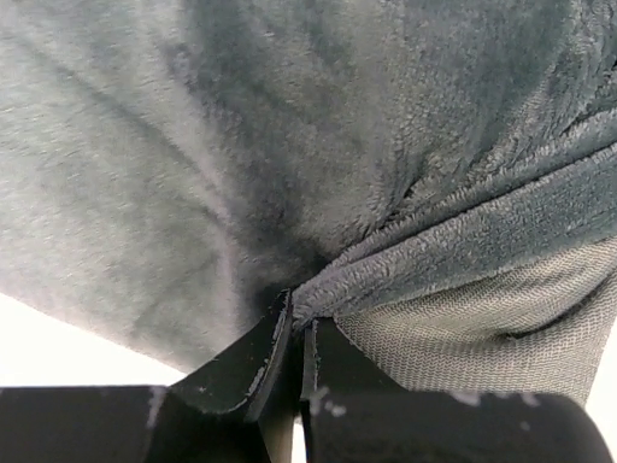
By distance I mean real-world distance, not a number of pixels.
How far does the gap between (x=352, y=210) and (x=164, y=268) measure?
0.064m

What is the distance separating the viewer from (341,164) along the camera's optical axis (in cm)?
13.3

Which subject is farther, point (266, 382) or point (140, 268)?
point (140, 268)

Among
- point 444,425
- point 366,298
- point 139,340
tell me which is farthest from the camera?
point 139,340

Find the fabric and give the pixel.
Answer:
[335,130]

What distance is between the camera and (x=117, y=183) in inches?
5.54

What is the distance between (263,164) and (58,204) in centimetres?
6.2

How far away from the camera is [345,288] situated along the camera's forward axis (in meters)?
0.126

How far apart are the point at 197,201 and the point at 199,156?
0.015 m

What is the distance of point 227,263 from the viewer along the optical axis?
154 mm

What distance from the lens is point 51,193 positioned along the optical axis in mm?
140

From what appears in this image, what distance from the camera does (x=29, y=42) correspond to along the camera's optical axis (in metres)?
0.129

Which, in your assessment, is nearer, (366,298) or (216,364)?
(216,364)

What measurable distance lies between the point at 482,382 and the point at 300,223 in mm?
75

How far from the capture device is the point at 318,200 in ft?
0.452

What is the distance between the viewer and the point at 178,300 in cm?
15.9

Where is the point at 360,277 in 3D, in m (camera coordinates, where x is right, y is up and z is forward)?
(0.014, -0.012, 0.125)

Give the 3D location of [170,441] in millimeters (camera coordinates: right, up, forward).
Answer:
(-11, -16, 36)
